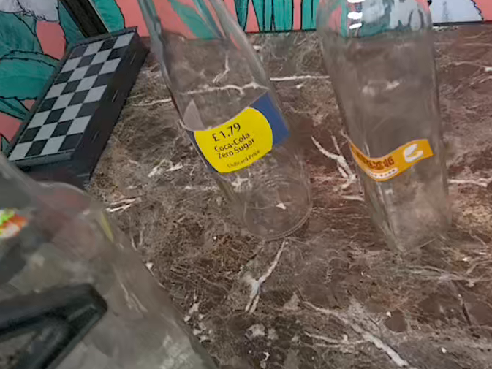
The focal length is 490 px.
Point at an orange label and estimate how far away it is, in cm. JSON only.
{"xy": [381, 168], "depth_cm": 32.3}
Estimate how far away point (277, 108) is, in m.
0.36
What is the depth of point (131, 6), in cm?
78.2
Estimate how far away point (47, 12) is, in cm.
78.6
